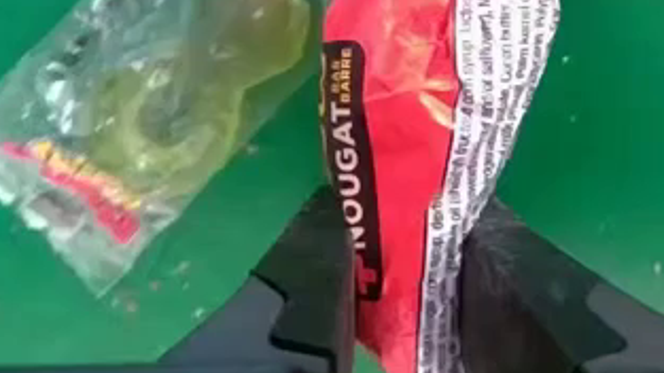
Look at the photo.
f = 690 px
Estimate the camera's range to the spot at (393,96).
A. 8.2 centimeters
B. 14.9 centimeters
A. 8.2 centimeters
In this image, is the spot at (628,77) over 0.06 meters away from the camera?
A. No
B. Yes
B. Yes
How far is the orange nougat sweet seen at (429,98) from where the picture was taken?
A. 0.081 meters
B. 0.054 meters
A. 0.081 meters
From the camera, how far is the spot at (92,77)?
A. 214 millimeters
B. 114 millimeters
B. 114 millimeters
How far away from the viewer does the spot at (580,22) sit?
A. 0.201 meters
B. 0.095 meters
B. 0.095 meters
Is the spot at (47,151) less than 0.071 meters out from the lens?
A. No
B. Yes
A. No
